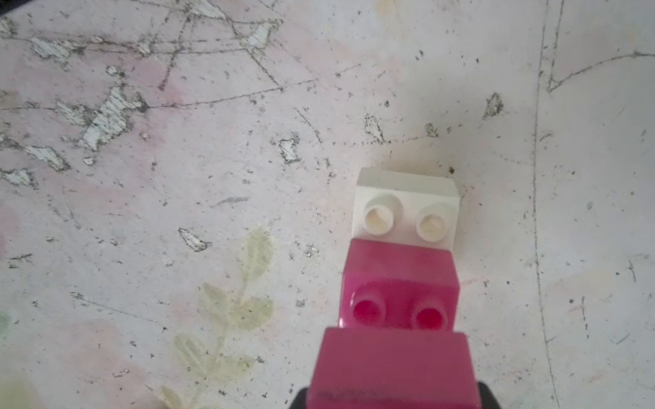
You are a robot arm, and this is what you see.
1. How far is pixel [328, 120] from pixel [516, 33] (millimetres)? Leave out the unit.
83
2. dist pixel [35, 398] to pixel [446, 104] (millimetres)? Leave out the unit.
257
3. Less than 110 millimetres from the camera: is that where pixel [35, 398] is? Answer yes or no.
No.
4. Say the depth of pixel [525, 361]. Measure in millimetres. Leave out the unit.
199
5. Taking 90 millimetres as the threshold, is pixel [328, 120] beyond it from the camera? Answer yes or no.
Yes.
